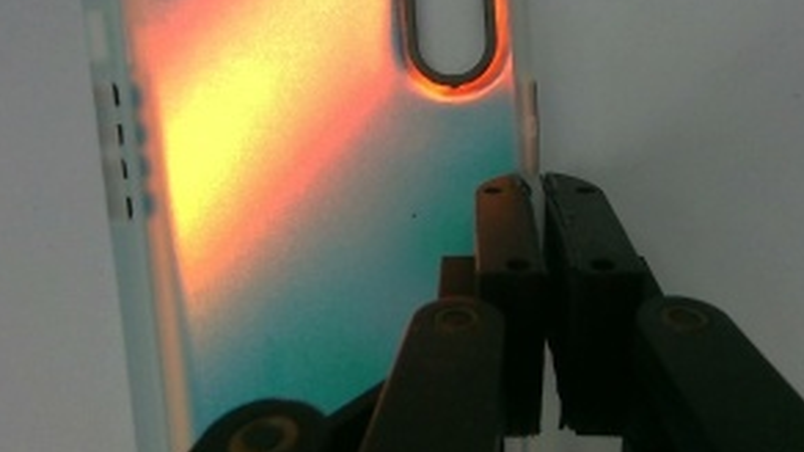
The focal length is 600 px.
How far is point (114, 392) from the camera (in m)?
0.117
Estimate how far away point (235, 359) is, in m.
0.116
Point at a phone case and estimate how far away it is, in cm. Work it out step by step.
Pixel: (304, 150)
Endpoints: (108, 195), (535, 146)
Span in the image = √((535 - 108)² + (195 - 146)²) = 430 px
Real span ≈ 8.2 cm
Distance from the camera = focal length · real span / span in the image = 600 · 8.2 / 430 = 11.4 cm
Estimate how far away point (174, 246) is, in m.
0.115
